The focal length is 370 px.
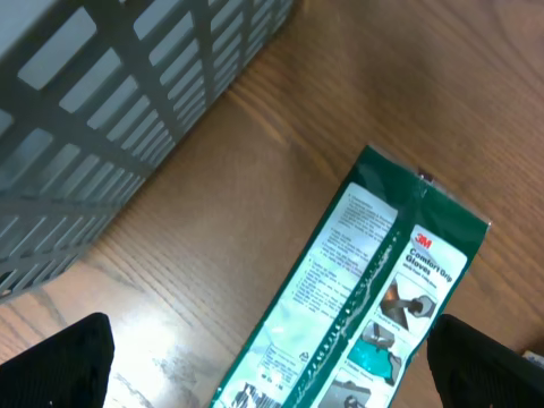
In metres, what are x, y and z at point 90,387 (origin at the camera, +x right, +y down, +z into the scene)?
(-0.042, 0.042, 0.084)

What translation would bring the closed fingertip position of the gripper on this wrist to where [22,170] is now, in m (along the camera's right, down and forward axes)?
(-0.087, -0.046, 0.034)

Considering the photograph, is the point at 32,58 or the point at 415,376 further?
the point at 415,376

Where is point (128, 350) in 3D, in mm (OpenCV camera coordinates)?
(-126, 129, 321)

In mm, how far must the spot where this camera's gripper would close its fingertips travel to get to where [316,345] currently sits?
243

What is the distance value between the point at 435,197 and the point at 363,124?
0.321 feet

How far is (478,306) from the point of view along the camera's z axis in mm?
343

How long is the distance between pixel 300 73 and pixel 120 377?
0.323m

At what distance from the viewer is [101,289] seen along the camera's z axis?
12.77 inches

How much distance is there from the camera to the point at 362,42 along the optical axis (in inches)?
14.26

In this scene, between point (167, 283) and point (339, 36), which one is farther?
point (339, 36)

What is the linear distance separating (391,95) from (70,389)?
0.354 metres

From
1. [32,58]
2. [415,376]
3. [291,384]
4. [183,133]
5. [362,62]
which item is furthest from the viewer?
[362,62]

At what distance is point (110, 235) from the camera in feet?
1.080

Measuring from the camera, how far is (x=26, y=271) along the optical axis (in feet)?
0.697

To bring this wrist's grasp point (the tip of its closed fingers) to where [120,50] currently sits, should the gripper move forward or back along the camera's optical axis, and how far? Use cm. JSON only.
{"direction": "forward", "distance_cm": 3.5}

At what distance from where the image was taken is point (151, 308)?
32.5cm

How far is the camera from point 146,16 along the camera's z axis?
0.130 metres

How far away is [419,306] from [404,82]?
214 millimetres

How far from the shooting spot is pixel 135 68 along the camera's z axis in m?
0.148

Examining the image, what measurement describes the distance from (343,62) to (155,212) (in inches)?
9.03

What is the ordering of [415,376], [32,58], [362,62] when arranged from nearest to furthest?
[32,58]
[415,376]
[362,62]

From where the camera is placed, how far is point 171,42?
0.520 feet

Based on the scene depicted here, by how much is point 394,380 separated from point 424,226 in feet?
0.457

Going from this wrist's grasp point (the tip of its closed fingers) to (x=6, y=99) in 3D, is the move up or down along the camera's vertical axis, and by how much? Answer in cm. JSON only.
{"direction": "up", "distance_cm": 6.2}

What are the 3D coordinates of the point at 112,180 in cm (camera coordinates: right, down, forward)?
(-9.6, -1.4, 22.1)
